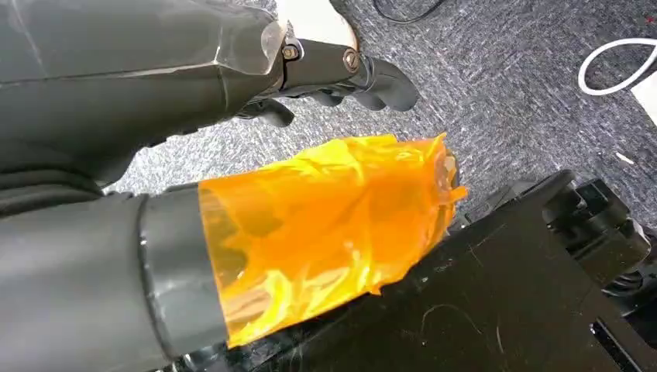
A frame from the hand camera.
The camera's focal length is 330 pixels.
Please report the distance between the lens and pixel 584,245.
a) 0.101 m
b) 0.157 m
b) 0.157 m
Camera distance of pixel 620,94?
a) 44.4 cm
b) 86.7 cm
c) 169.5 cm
a) 44.4 cm
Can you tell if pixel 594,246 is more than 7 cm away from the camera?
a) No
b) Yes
b) Yes
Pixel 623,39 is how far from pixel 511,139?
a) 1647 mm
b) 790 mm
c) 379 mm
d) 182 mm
d) 182 mm
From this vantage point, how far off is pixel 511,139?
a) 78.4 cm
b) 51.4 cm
b) 51.4 cm
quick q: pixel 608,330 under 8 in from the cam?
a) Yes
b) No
a) Yes
